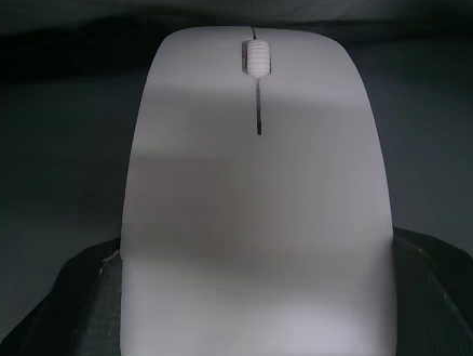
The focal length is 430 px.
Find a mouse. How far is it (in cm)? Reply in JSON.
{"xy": [257, 303], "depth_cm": 8.0}
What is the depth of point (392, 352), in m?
0.08
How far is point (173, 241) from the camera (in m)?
0.08
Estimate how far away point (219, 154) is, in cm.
9.2
